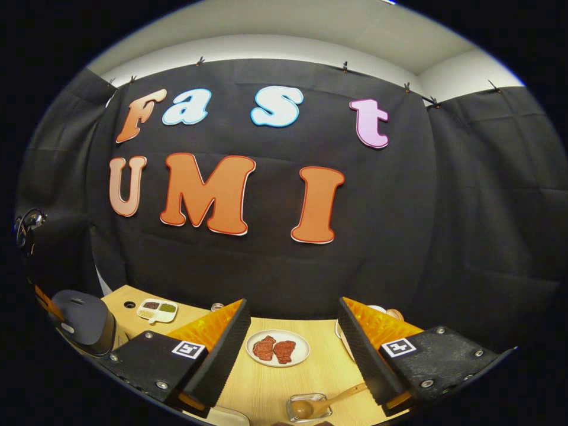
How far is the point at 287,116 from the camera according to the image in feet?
2.066

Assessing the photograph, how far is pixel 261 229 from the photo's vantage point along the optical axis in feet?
2.185

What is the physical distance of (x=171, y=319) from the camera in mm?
485

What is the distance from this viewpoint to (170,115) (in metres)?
0.583

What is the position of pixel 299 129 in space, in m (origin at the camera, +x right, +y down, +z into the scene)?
(0.055, -0.350, 0.639)

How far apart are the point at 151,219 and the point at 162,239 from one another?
10.0cm

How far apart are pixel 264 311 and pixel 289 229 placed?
412 mm

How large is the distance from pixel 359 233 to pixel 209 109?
0.815 metres

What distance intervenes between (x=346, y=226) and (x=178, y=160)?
2.308 ft

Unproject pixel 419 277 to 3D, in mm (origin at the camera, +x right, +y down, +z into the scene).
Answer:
(654, 355, 695)

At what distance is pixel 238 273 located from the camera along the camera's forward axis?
2.213ft

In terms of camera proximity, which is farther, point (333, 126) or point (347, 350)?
point (333, 126)

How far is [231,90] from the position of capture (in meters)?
0.602

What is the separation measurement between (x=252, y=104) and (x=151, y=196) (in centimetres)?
56.8

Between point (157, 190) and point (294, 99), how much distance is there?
67.4cm

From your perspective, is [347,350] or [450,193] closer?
[347,350]

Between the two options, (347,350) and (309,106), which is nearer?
(347,350)

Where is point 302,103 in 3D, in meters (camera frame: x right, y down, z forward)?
(0.066, -0.488, 0.628)

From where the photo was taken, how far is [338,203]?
2.209 feet

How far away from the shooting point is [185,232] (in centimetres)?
65.0

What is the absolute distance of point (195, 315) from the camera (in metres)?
0.572
